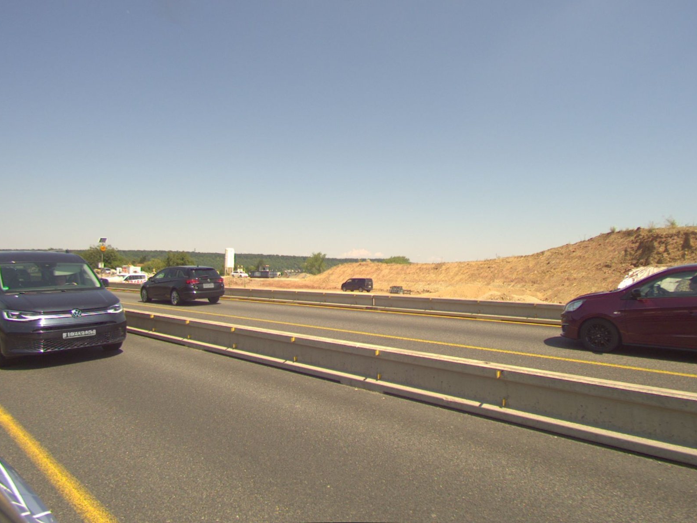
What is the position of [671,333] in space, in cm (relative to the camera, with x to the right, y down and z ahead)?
(491, 106, 656)

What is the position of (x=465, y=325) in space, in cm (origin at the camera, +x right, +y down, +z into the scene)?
(283, 151, 1055)

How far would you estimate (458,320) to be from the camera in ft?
37.3

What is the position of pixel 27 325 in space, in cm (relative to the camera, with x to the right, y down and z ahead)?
(-528, 103, 721)

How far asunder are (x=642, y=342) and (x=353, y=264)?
7204cm

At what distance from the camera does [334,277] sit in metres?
76.9

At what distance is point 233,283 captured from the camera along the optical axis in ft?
53.8

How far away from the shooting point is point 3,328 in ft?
23.9

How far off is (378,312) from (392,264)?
5970 centimetres

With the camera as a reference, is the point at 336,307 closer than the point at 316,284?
Yes

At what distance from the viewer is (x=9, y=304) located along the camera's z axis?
292 inches

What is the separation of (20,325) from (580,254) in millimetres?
47935

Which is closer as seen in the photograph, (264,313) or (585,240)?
(264,313)

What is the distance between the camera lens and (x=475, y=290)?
156ft

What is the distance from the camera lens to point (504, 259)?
55757 mm

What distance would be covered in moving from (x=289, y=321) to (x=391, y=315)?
3.15m

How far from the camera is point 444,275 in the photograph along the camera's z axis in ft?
201

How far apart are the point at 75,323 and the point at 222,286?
8230mm

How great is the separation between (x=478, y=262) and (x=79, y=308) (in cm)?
5614

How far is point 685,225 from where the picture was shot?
37.5 meters

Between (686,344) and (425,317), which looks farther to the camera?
(425,317)

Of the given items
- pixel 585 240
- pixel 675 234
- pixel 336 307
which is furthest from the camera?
pixel 585 240

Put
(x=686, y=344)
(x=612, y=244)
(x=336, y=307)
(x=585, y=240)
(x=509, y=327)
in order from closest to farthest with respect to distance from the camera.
(x=686, y=344) < (x=509, y=327) < (x=336, y=307) < (x=612, y=244) < (x=585, y=240)
